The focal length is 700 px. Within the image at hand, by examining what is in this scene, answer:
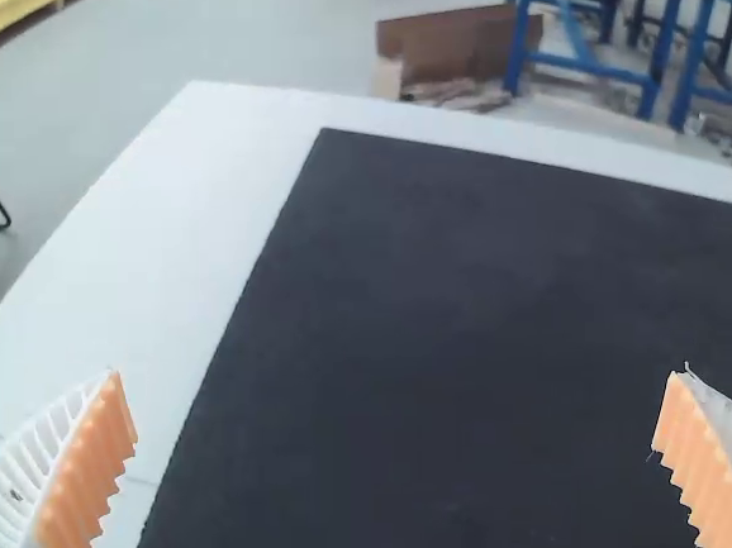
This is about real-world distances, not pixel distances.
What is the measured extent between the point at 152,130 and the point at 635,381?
719 millimetres

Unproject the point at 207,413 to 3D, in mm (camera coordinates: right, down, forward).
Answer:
(-132, 114, 552)

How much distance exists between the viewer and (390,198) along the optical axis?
83.9 cm

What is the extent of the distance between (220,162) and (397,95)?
2088 mm

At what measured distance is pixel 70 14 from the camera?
380.5cm

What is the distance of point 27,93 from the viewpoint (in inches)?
109.83

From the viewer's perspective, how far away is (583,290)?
729 millimetres

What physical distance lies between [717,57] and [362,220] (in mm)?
4215

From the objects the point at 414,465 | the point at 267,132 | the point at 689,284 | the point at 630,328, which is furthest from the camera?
the point at 267,132

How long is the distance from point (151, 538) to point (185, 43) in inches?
131.21

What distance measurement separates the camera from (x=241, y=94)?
1.057m

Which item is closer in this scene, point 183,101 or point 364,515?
point 364,515

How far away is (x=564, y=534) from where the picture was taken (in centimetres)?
48.3

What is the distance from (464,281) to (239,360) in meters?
0.253

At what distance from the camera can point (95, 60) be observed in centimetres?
313.1

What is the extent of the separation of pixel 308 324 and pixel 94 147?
2089mm

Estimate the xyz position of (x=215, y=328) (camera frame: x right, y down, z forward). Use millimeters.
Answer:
(-141, 51, 640)

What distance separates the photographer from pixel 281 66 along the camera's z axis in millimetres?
3200

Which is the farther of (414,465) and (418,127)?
(418,127)

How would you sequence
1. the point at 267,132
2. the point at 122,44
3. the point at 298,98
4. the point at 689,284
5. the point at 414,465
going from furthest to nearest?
the point at 122,44, the point at 298,98, the point at 267,132, the point at 689,284, the point at 414,465

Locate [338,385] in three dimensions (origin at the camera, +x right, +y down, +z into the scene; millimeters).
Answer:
(-24, 95, 591)

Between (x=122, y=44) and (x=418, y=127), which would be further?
(x=122, y=44)

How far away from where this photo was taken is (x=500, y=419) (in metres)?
0.574
